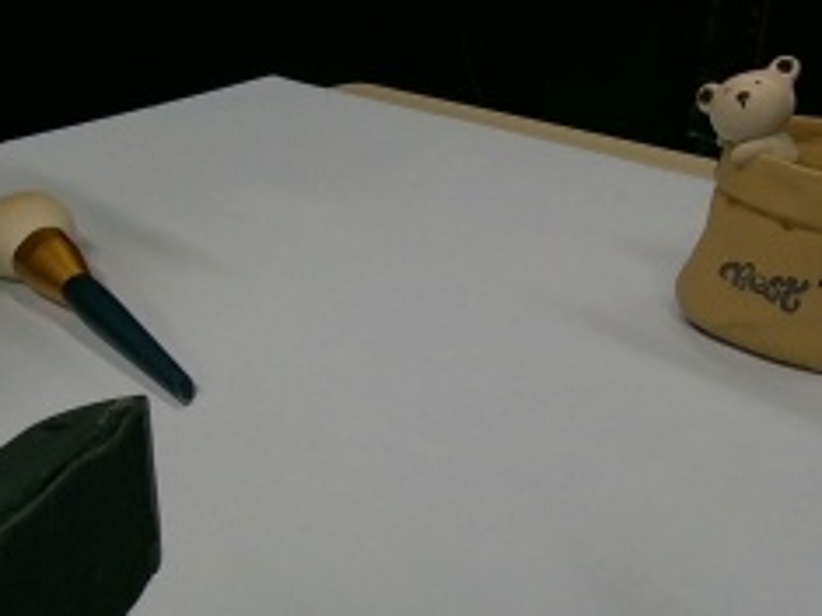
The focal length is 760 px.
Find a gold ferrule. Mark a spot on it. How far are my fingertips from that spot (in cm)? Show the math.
Where the fingertips would meet: pixel (507, 407), depth ≈ 11.2 cm
Gold ferrule: pixel (47, 257), depth ≈ 34.0 cm
Ahead = object depth - fingertip depth = 34.0 - 11.2 = 22.8 cm
Right of the fingertips ≈ -18.8 cm
Down from the fingertips ≈ -5.4 cm
Distance = √(ahead² + right² + down²) = √(22.8² + (-18.8)² + (-5.4)²) = 30.0 cm
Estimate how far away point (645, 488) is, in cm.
23.9
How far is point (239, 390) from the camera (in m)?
0.29
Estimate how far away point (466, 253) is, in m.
0.39
